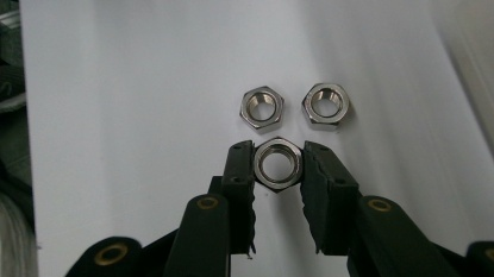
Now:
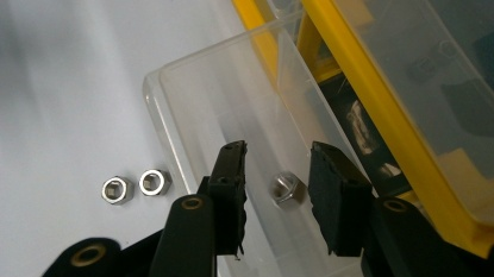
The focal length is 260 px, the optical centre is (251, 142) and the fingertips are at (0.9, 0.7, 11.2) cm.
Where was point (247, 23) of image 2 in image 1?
out of view
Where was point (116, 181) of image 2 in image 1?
[267, 93]
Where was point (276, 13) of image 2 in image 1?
out of view
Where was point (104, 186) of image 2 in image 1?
[245, 98]
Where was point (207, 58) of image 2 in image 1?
out of view
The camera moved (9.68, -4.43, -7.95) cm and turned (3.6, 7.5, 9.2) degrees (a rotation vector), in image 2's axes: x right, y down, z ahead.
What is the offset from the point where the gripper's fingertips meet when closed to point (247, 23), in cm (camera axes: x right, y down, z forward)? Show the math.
Same point in image 1: out of view, so can't triangulate
Depth by eye ≈ 22.7 cm
Right of the camera = (x − centre x) × depth / focal length = (247 − 251) × 22.7 / 260 = -0.3 cm
Down from the camera = (y − centre y) × depth / focal length = (23 − 142) × 22.7 / 260 = -10.4 cm
From the fingertips = (right, down, depth) − fingertips = (-0.3, -10.4, 22.7) − (0.9, 0.7, 11.2) = (-1.2, -11.1, 11.5) cm
Between the fingers? no
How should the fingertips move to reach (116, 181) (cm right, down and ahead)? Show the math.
Same point in image 1: (267, 93)
Lens distortion: small
With the camera's turn undone = (267, 93) rotated by (-3.6, -7.5, -9.2) degrees = (226, 110)
Shift in x = 226 − 116 = 110 px
Pixels from centre = 226 − 251 = -25 px
Depth = (focal length × move right − pixels from centre × move ahead) / shift = (260 × 9.68 − (-25) × (-7.95)) / 110 = (2516.8 − 198.75) / 110 = 2318.05 / 110 = 21.1 cm
Right of the camera = (x − centre x) × depth / focal length = (116 − 251) × 21.1 / 260 = -11.0 cm
Down from the camera = (y − centre y) × depth / focal length = (181 − 142) × 21.1 / 260 = 3.2 cm
From the fingertips = (right, down, depth) − fingertips = (-11.0, 3.2, 21.1) − (0.9, 0.7, 11.2) = (-11.9, 2.5, 9.9) cm
Between the fingers? no
